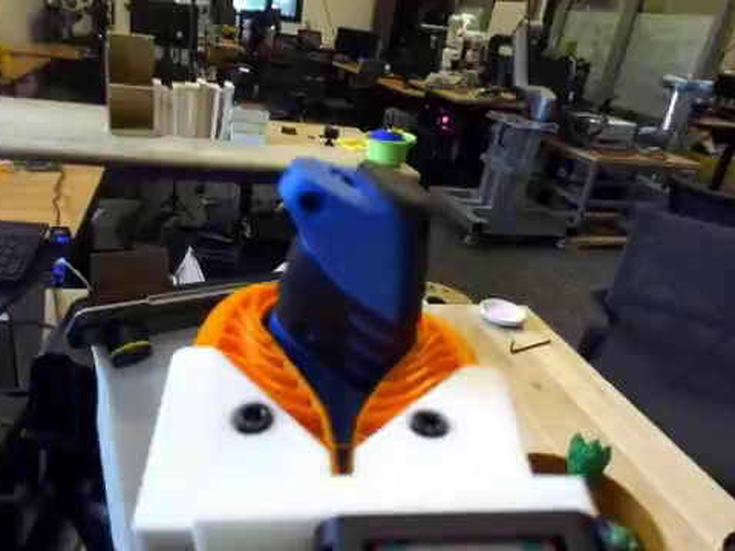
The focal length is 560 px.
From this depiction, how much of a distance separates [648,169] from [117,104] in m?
3.143

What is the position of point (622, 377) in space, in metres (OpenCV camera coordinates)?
(0.633, 0.254, 1.453)

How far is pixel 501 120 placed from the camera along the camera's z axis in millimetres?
3611

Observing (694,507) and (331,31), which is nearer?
(694,507)

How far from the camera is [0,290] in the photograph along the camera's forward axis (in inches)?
29.77

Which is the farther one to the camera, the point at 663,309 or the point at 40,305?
the point at 663,309

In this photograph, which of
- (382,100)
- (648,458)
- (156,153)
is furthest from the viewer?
(382,100)

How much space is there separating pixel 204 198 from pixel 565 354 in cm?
250.0

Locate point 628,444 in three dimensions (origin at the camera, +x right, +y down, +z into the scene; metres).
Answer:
(0.311, 0.203, 0.698)

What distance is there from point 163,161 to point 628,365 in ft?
4.699

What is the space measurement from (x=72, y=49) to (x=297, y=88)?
5.527ft

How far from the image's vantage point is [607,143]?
377.8 cm

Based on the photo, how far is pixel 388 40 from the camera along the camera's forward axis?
5.379 metres

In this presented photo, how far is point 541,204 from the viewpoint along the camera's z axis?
4164 millimetres

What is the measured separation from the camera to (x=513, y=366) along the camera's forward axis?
812 millimetres

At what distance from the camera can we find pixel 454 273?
126.91 inches

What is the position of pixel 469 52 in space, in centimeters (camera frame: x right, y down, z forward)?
(78.8, -174.2, 441.8)

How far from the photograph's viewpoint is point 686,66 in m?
4.854

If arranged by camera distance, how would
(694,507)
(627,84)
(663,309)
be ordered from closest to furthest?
(694,507) < (663,309) < (627,84)

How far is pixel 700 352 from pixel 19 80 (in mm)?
3624

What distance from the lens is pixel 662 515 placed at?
0.605 meters

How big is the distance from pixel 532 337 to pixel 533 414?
0.627 ft
